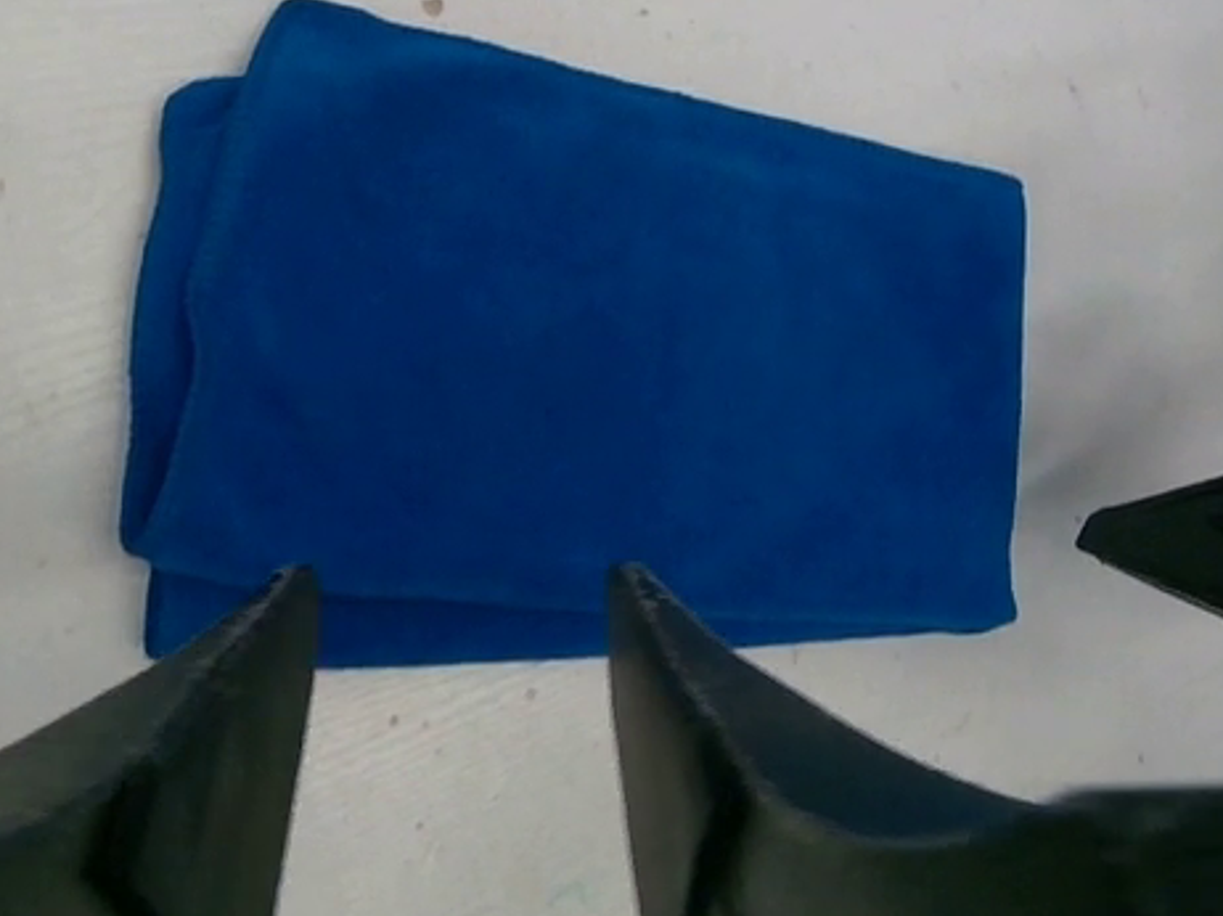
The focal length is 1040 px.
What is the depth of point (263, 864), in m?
0.10
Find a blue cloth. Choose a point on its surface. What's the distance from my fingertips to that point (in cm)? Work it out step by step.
Where the fingertips would meet: pixel (463, 579), depth ≈ 14.8 cm
Blue cloth: pixel (498, 321), depth ≈ 29.4 cm
Ahead = object depth - fingertip depth = 29.4 - 14.8 = 14.6 cm
Right of the fingertips ≈ 0.2 cm
Down from the fingertips ≈ -4.9 cm
Distance = sqrt(ahead^2 + right^2 + down^2) = sqrt(14.6^2 + 0.2^2 + (-4.9)^2) = 15.4 cm
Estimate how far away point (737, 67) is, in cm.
34.0
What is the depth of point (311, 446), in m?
0.27
